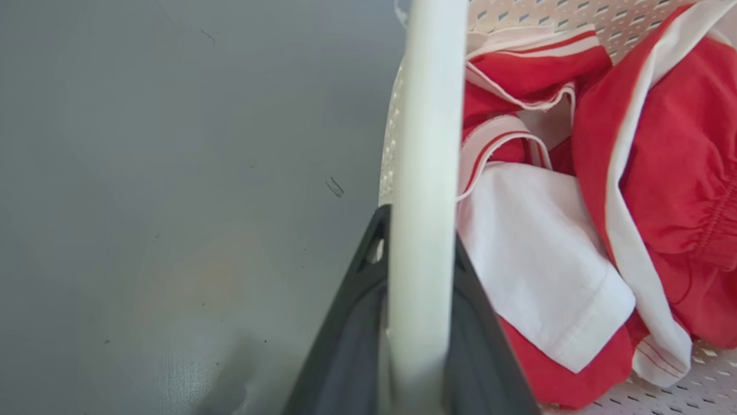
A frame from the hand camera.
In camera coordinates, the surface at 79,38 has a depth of 36 centimeters.
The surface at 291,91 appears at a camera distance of 39 centimeters.
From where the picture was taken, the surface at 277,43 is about 39 centimeters away.
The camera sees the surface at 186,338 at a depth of 37 centimeters.
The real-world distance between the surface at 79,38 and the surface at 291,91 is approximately 20 centimeters.
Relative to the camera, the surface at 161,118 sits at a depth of 37 centimeters.
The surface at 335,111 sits 40 centimeters from the camera.
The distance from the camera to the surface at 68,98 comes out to 36 centimeters.
